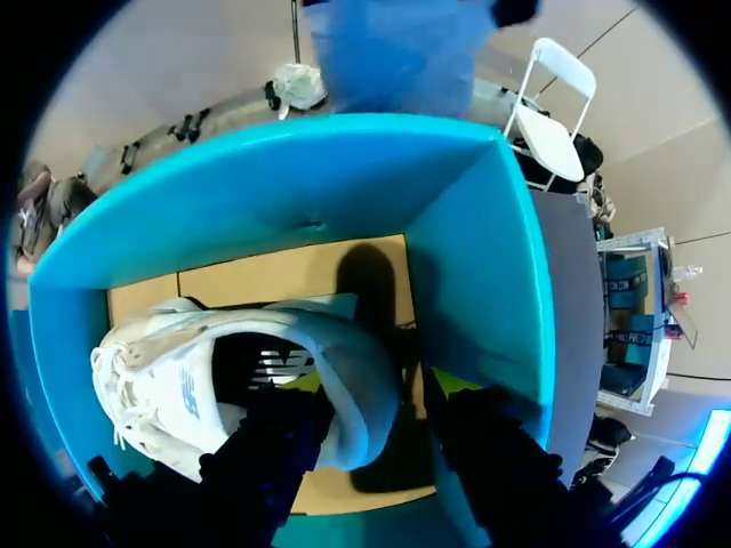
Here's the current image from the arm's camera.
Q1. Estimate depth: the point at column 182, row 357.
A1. 3.3 inches

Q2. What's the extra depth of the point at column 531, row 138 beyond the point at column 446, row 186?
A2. 22.4 inches

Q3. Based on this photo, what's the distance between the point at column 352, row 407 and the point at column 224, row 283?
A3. 6.5 inches

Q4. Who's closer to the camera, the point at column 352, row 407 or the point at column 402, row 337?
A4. The point at column 352, row 407

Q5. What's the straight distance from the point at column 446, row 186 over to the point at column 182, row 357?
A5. 6.1 inches

